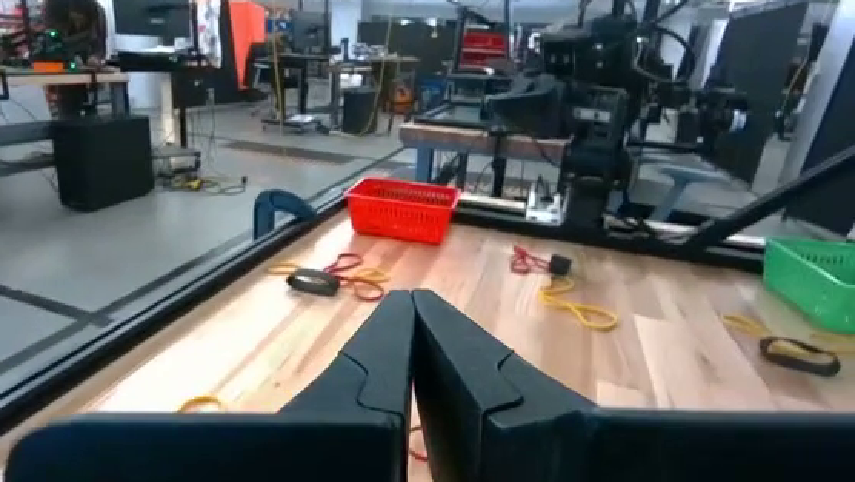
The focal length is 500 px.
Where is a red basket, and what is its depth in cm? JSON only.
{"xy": [399, 208], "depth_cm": 66.7}
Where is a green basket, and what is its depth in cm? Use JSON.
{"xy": [812, 267], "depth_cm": 52.6}
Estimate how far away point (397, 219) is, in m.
0.67
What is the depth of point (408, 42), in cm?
506.4
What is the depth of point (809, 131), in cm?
336.5
